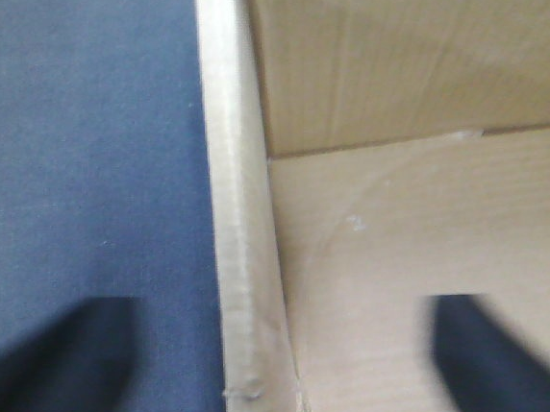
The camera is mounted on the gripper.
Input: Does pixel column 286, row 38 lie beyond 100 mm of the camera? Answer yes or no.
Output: Yes
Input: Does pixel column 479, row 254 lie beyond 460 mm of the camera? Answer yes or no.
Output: No
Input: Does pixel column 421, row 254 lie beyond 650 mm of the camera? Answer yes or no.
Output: No
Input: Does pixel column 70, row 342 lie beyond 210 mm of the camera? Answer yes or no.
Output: No
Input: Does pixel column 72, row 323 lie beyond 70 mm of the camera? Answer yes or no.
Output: Yes
